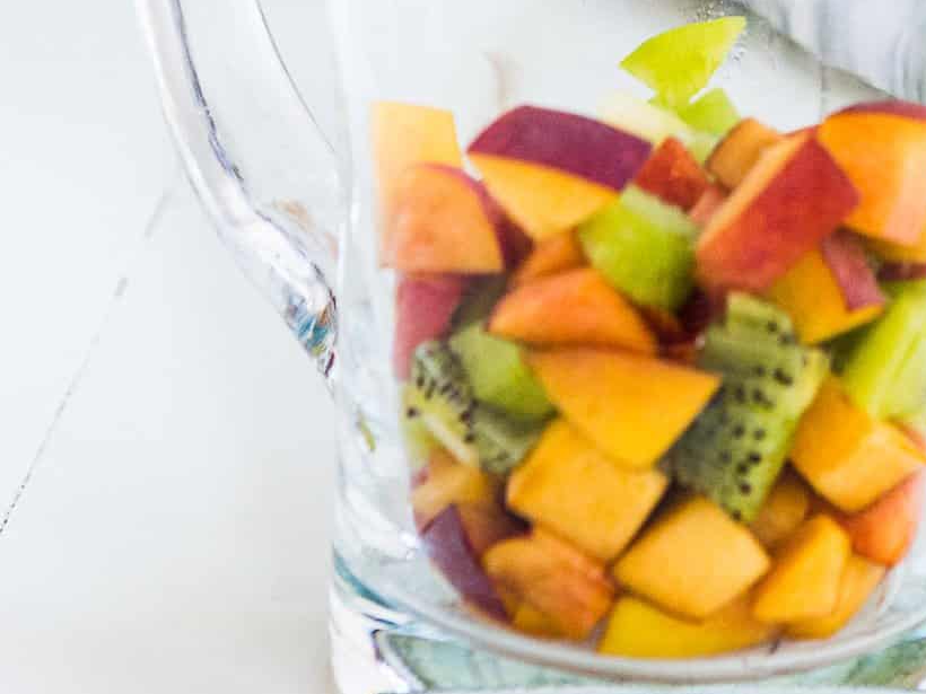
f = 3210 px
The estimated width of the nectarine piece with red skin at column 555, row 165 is 1.9 centimeters.
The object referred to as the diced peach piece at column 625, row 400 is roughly 2.5 centimeters long.
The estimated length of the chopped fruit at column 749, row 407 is 3.1 centimeters.
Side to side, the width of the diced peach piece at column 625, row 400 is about 1.6 centimeters.
